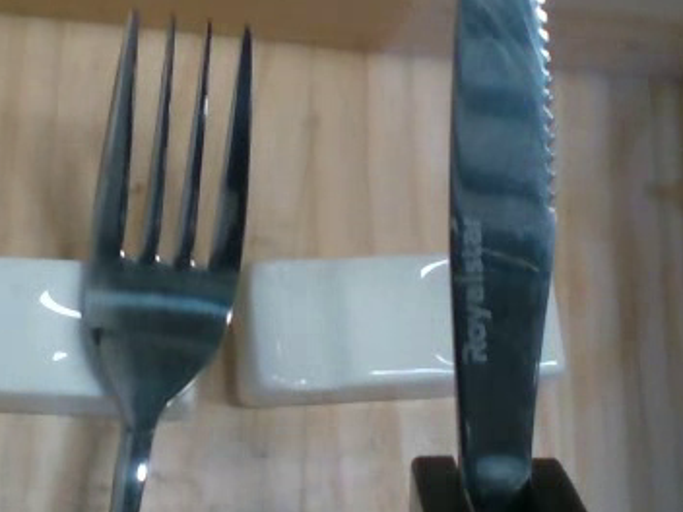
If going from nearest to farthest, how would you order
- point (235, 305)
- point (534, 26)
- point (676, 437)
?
point (534, 26)
point (235, 305)
point (676, 437)

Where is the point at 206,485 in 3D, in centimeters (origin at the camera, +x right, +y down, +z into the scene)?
(-3.0, 5.1, 25.8)

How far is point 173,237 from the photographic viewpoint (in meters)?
0.26

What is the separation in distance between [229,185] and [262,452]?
61 mm

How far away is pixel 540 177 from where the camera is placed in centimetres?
16.2

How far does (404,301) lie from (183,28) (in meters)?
0.09

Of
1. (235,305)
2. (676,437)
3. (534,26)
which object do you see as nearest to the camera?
(534,26)

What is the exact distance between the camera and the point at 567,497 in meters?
0.16

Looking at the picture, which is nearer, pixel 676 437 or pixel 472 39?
pixel 472 39

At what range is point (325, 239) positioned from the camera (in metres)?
0.28

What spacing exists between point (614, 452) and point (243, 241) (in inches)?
4.13

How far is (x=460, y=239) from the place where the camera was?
0.540 feet

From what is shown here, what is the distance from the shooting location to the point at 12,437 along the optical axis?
252 millimetres

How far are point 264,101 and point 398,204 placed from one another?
4.2 centimetres

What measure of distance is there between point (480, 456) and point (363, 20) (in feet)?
0.49

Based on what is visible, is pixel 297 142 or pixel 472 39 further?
pixel 297 142

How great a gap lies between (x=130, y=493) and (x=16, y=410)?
0.04 metres

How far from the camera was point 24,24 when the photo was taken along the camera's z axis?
0.939 ft

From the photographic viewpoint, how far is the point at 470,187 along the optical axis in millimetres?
163

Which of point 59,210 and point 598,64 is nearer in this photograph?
point 59,210

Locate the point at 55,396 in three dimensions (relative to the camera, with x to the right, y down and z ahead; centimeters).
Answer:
(-6.0, 3.0, 24.4)

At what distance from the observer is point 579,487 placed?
28.0 centimetres

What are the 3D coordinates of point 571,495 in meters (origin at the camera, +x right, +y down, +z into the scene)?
(0.032, 0.033, 0.164)
